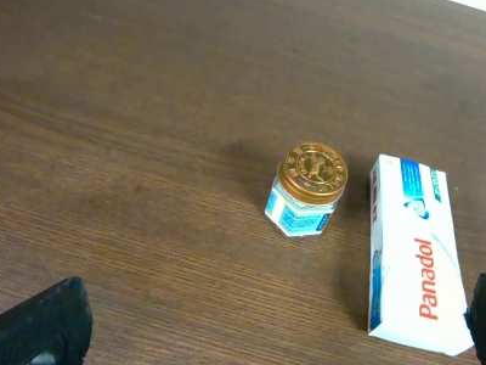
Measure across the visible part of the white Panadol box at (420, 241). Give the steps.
Real size ≈ 12.2 cm
Edges: (420, 163), (420, 348)
Size in pixels = 348 - 163 = 185 px
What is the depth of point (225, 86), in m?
0.335
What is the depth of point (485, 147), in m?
0.355
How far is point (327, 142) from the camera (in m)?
0.317
